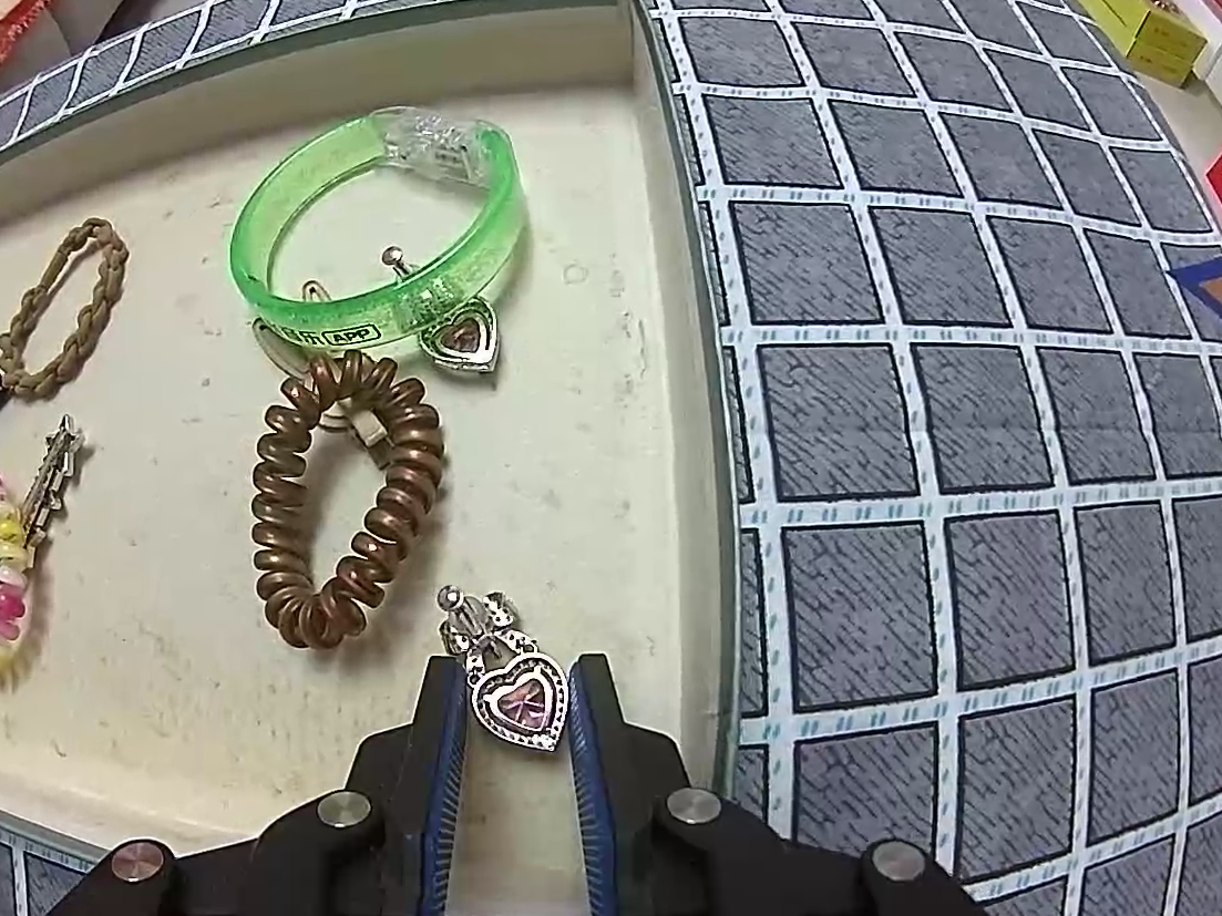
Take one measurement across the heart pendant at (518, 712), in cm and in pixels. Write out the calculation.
Actual size: about 1.7 cm
Edges: (518, 655), (518, 744)
Size in the image = 744 - 655 = 89 px
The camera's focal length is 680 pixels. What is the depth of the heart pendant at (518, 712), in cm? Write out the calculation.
Depth = focal length * actual size / size in the image = 680 * 1.7 / 89 = 13.0 cm
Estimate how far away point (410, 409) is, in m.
0.137
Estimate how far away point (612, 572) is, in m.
0.134
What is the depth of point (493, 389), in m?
0.148
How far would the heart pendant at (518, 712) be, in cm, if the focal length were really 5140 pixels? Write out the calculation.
Depth = focal length * actual size / size in the image = 5140 * 1.7 / 89 = 98.2 cm
